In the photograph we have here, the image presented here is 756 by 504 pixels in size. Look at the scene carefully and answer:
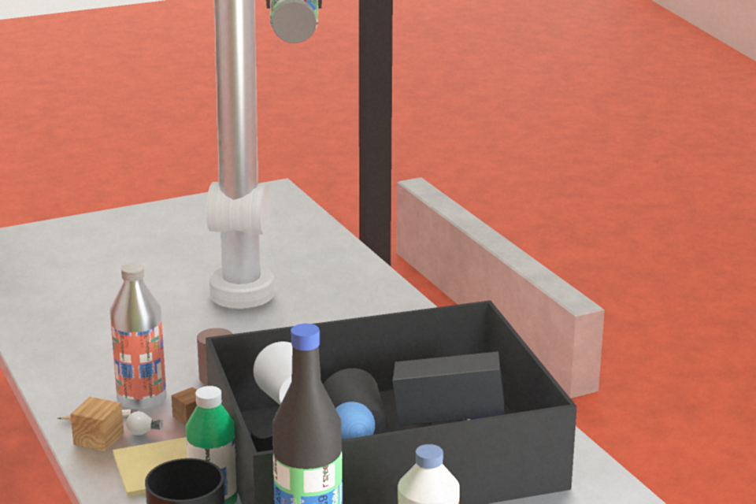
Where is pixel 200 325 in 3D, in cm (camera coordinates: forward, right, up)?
(224.6, -26.9, -11.1)

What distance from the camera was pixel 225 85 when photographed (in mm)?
2181

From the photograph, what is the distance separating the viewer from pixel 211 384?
1.951 m

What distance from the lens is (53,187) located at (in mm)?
4408

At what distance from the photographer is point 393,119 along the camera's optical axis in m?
4.970

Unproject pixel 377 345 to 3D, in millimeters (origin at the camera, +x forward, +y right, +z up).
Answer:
(2029, -1, -128)

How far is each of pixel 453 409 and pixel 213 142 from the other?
301.7cm

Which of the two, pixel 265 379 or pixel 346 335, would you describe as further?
pixel 346 335

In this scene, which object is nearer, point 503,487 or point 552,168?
point 503,487

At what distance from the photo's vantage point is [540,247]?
4.028m

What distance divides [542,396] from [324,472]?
15.07 inches

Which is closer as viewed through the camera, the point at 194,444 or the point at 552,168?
the point at 194,444

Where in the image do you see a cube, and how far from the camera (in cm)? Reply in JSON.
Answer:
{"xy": [97, 424], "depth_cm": 190.8}

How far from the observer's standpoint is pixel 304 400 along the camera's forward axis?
62.91 inches

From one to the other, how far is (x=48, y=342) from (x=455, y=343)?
24.02 inches

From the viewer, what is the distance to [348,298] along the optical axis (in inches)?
91.85

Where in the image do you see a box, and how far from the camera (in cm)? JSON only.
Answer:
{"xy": [448, 388], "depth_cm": 185.7}

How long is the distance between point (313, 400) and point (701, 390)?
1904mm

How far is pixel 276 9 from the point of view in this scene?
8.408ft
